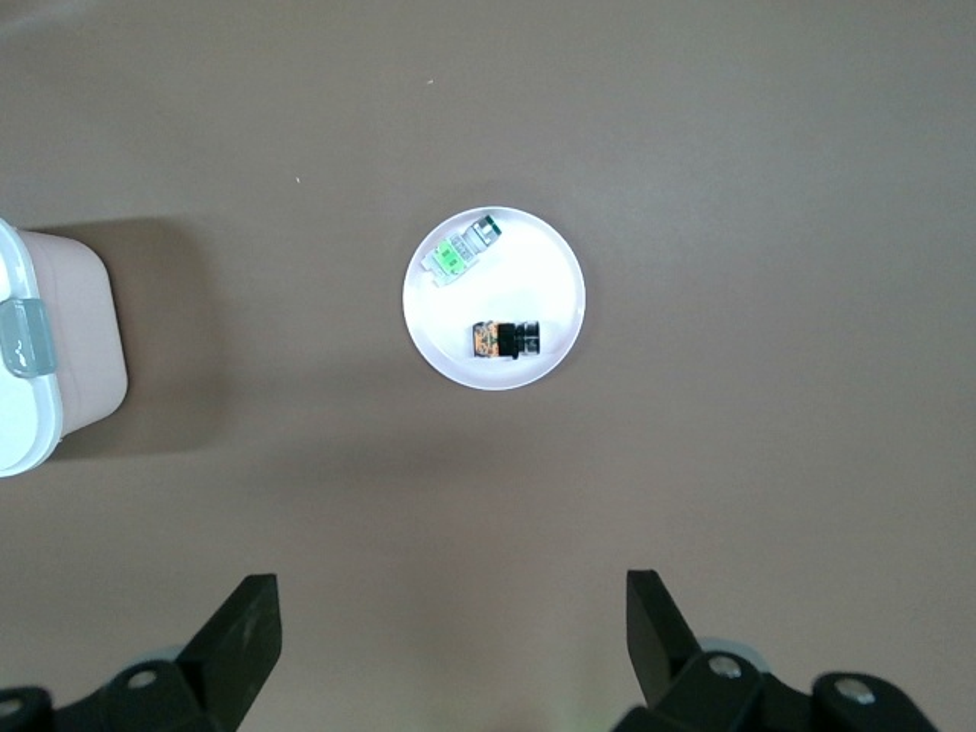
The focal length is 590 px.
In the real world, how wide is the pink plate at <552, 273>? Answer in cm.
Just about 18.5 centimeters.
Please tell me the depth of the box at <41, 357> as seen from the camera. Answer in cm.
I'd say 49.5 centimeters.
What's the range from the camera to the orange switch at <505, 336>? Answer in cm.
59.7 centimeters or so.
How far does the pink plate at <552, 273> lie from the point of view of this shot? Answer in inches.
Roughly 23.8 inches from the viewpoint.
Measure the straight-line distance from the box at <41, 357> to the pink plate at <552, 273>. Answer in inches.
About 18.3 inches.
